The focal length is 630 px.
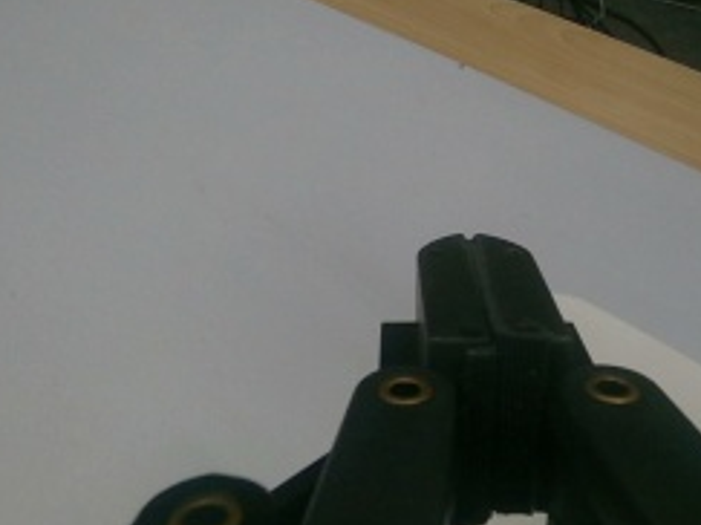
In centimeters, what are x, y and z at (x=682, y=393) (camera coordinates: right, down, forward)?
(8.8, 3.5, 16.1)

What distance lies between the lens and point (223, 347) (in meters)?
0.21

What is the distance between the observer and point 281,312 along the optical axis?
22.2cm

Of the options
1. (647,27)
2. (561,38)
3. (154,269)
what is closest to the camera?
(154,269)

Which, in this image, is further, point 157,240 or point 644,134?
point 644,134

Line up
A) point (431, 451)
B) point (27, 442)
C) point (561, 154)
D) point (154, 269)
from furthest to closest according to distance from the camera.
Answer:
1. point (561, 154)
2. point (154, 269)
3. point (27, 442)
4. point (431, 451)

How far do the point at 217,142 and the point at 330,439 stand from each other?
145mm

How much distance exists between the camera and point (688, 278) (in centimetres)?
22.0

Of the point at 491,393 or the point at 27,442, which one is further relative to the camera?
the point at 27,442

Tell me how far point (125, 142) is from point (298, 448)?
0.531 feet

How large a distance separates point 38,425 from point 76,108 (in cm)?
15.6

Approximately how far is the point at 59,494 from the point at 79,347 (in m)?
0.05

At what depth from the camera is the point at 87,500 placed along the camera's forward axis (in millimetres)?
186

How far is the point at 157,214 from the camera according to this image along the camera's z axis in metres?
0.25

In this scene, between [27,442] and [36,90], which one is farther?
[36,90]

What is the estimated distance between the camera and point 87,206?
0.26m

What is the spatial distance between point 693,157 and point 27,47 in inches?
13.11

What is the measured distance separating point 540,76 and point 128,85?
0.21 m

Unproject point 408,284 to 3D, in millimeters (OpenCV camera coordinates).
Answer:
(21, 8, 226)

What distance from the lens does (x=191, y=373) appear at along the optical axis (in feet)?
0.69

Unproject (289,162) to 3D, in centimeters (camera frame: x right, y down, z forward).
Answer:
(-2.5, -4.2, 26.7)

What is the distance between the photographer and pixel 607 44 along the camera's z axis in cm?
33.6

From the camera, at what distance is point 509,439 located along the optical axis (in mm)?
74
